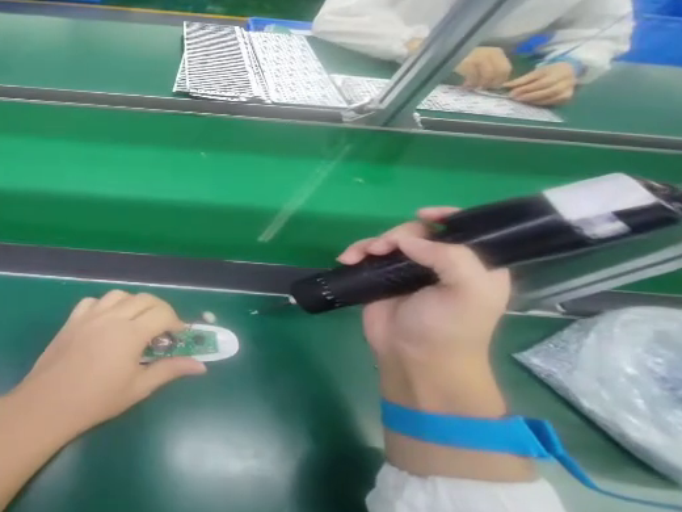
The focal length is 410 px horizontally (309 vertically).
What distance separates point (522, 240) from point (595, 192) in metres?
0.044

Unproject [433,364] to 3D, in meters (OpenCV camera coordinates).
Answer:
(0.041, 0.076, 0.297)

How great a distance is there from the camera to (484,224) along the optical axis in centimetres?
30.0

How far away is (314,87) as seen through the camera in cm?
68.3

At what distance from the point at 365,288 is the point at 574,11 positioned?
1.018 meters

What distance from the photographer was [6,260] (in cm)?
30.3

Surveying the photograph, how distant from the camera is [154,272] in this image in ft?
1.270

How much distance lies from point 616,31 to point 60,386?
117.2cm

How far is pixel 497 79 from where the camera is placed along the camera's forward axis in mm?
806

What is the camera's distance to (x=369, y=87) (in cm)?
73.4

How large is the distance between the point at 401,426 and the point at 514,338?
225 millimetres

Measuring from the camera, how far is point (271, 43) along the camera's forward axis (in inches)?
29.30

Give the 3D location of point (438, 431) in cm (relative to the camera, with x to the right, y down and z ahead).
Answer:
(4.2, 12.4, 30.6)

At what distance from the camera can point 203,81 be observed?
0.566m

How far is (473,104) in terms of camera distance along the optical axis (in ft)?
2.677

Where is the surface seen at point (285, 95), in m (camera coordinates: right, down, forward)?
(-0.064, -0.327, 0.637)
